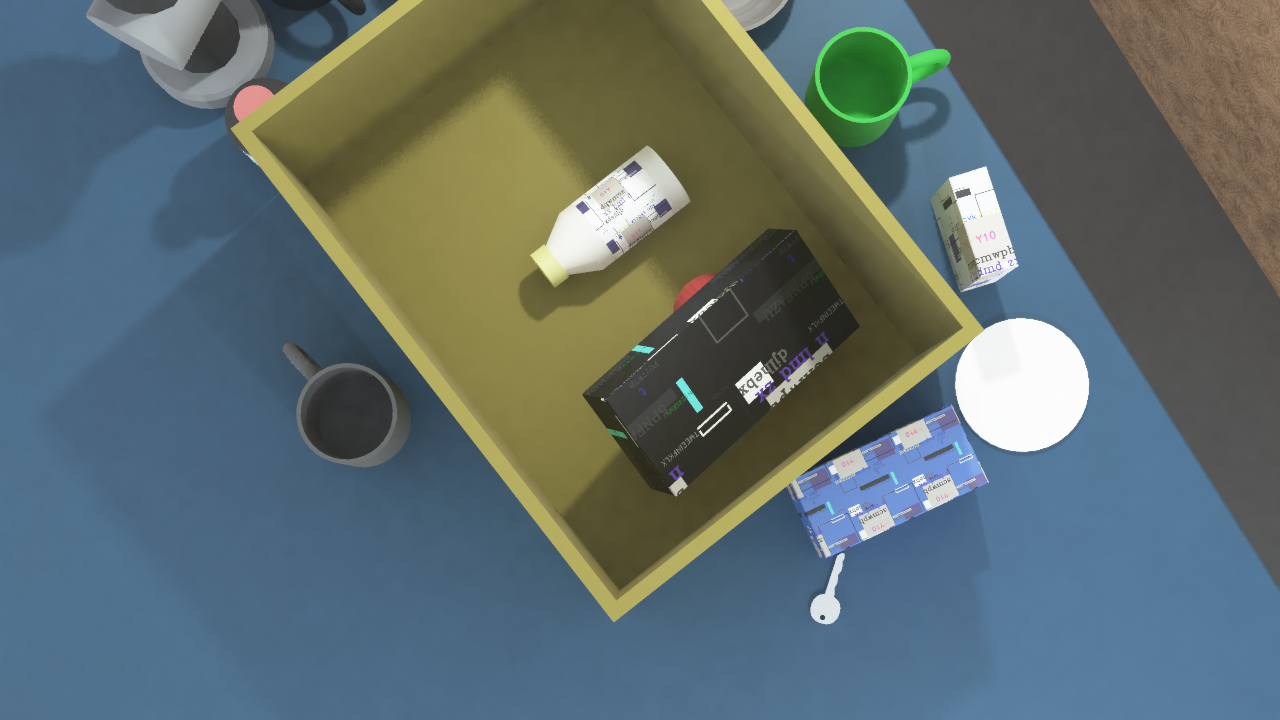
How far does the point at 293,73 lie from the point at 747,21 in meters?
0.343

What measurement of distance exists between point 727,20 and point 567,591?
44.7 cm

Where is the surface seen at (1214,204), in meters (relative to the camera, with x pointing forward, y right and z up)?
(2.266, 0.632, 0.171)

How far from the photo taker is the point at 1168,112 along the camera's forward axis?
2252 millimetres

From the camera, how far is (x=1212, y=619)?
1.517m

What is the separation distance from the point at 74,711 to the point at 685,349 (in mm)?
529

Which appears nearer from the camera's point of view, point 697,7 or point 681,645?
point 697,7

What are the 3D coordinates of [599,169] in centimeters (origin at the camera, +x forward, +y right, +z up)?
(154.1, -3.0, 14.2)

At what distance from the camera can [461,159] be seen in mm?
1541

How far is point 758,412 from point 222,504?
40.7 centimetres

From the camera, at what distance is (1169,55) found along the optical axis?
2154 millimetres

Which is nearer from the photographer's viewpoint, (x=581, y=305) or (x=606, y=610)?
(x=606, y=610)

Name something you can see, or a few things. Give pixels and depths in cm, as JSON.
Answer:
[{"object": "coaster", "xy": [1021, 385], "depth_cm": 152.7}]

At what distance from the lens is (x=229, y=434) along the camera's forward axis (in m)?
1.528

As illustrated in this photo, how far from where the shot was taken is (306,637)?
151.6 centimetres

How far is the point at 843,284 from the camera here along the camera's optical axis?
1534 millimetres

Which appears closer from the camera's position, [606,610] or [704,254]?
[606,610]

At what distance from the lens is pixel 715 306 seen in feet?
4.645
